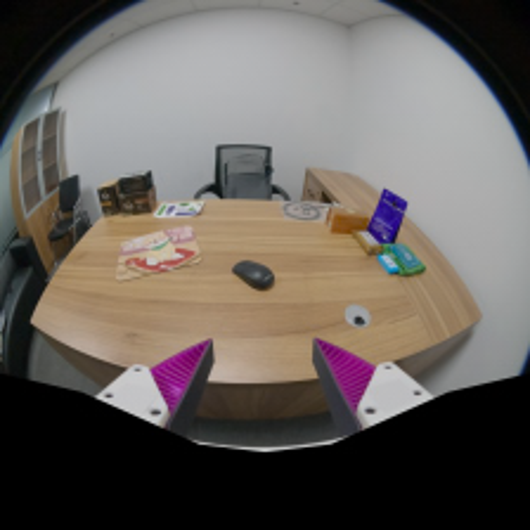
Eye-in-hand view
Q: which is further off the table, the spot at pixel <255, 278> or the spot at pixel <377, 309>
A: spot at pixel <255, 278>
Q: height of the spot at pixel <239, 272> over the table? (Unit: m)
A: 0.016
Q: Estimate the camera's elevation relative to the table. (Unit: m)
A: 0.357
